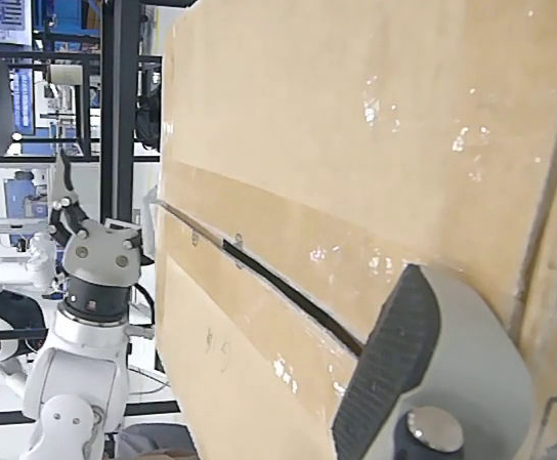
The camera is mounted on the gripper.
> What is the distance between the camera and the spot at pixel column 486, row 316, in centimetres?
9.1 centimetres.
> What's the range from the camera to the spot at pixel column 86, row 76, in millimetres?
1448 millimetres.
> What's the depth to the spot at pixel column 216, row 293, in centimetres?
24.7 centimetres.
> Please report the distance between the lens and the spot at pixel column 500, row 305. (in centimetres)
9.3 centimetres.
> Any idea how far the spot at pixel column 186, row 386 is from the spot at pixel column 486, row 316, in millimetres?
240 millimetres.
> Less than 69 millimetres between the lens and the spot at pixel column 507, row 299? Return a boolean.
False
